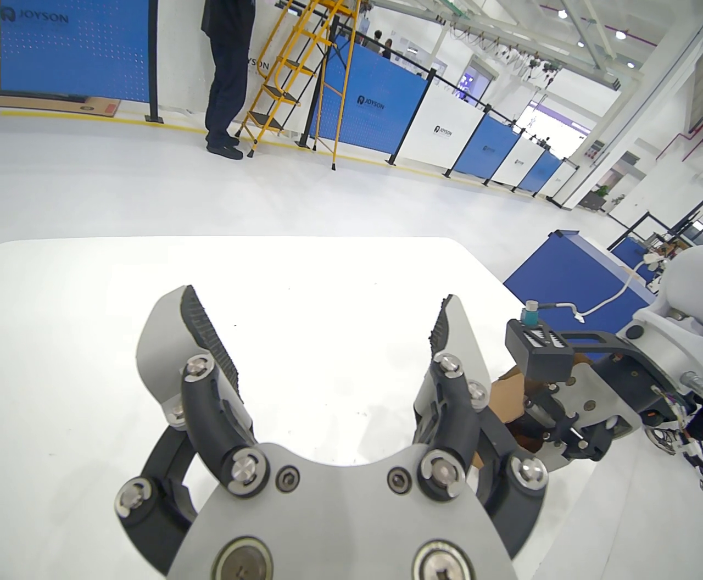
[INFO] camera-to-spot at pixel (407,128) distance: 3.36 m
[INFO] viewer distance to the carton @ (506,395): 0.33 m
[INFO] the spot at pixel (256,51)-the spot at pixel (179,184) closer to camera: the spot at pixel (179,184)
